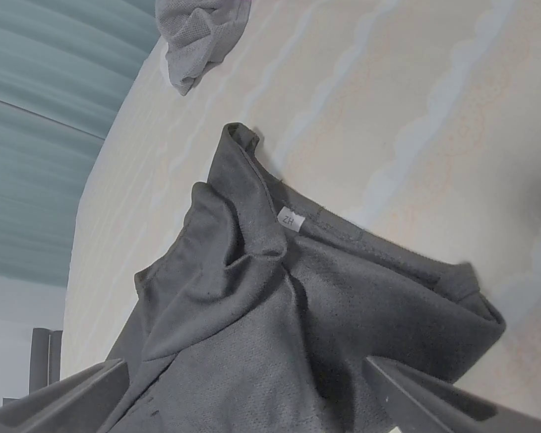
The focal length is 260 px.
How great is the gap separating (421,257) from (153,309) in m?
0.22

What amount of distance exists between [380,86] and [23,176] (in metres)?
1.97

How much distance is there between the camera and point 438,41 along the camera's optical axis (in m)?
0.12

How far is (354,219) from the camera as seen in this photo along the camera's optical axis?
131 millimetres

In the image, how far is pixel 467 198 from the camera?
0.315 ft

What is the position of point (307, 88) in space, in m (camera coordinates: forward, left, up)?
(0.183, -0.029, 0.095)

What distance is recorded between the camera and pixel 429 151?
0.11m

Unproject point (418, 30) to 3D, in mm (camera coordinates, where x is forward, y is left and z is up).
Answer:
(130, -94, 114)

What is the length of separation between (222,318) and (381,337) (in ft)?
0.30

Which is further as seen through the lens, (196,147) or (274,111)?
(196,147)

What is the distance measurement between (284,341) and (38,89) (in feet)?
5.66

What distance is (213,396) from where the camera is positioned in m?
0.13

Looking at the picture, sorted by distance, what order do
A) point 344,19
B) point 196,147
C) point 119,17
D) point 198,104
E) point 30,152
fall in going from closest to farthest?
point 344,19
point 196,147
point 198,104
point 119,17
point 30,152

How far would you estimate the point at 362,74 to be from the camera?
0.498ft

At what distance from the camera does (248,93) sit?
0.24m

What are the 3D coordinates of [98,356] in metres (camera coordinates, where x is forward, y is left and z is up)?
(0.348, 0.296, -0.243)

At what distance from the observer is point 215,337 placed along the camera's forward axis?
0.15 meters

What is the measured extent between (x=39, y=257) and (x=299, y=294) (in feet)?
7.97

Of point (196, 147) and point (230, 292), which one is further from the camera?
point (196, 147)

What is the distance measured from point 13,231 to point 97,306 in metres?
1.84

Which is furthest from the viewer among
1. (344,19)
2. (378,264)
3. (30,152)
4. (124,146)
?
(30,152)

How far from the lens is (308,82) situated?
0.18 metres
